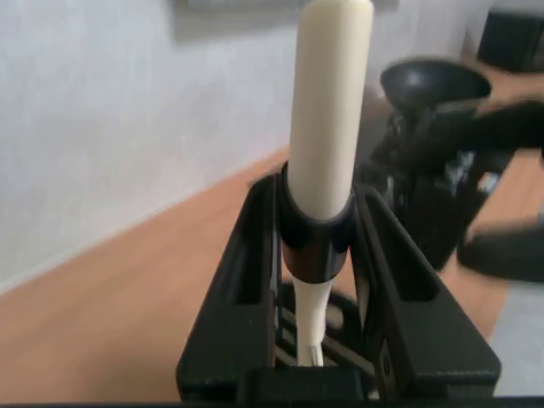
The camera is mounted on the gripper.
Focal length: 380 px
The distance between the lens and the point at [10, 367] is 0.46 meters.
The camera sees the point at [203, 54] at a depth of 0.72 meters.
From where the picture was taken, the point at [14, 327] is about 0.51 meters away.
Checking the point at [105, 381] against the point at [37, 284], the one with less depth is the point at [105, 381].
Looking at the point at [6, 229] and the point at [125, 382], the camera sits closer to the point at [125, 382].
Measured point to point, the point at [6, 229] and the point at [37, 284] are 0.10 meters apart.
